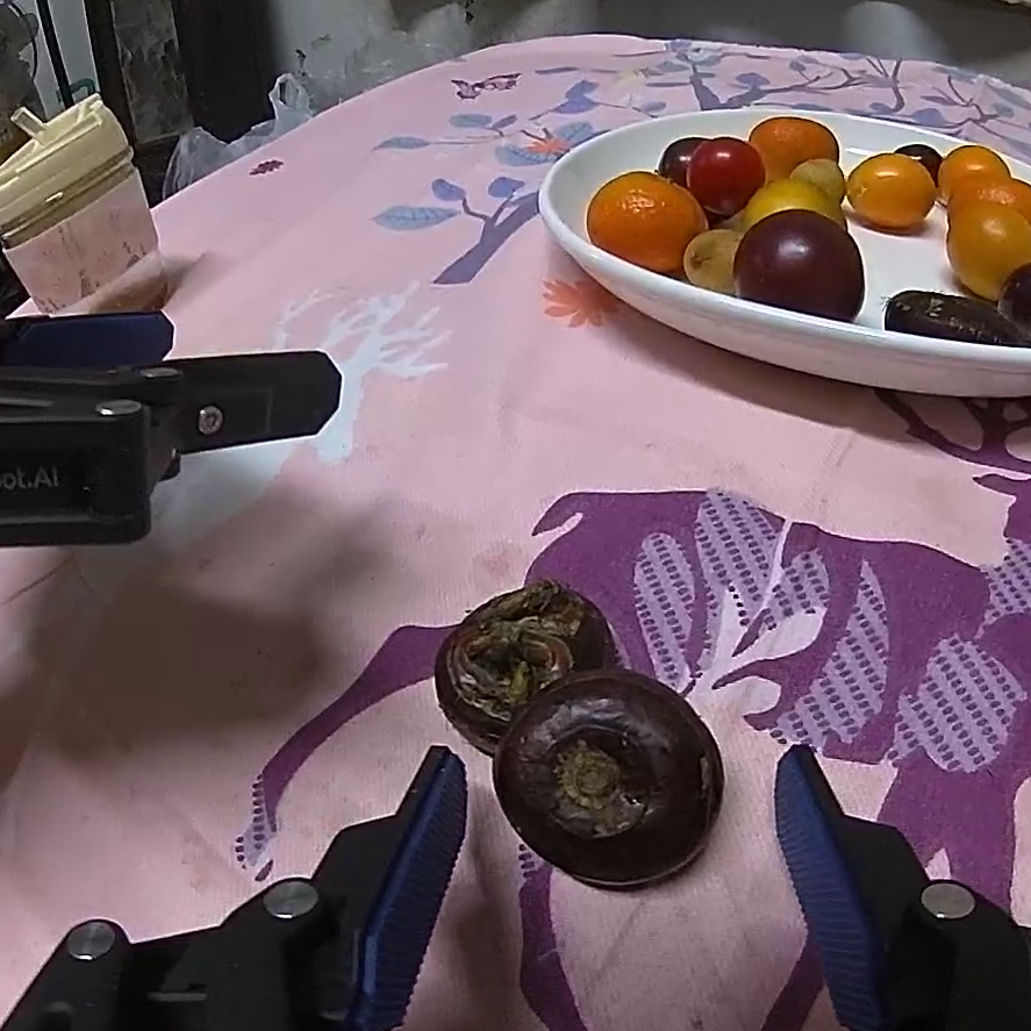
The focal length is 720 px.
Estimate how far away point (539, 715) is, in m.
0.118
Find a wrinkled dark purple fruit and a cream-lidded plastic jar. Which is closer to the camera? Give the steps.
Wrinkled dark purple fruit: at (608, 767), depth ≈ 11.3 cm
Cream-lidded plastic jar: at (66, 201), depth ≈ 21.7 cm
Compare the depths: 11.3 < 21.7
Closer: wrinkled dark purple fruit
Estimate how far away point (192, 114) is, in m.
1.119
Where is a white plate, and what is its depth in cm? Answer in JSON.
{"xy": [853, 353], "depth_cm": 16.8}
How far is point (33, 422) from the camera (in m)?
0.072
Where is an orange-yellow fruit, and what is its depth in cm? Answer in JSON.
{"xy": [641, 216], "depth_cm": 22.1}
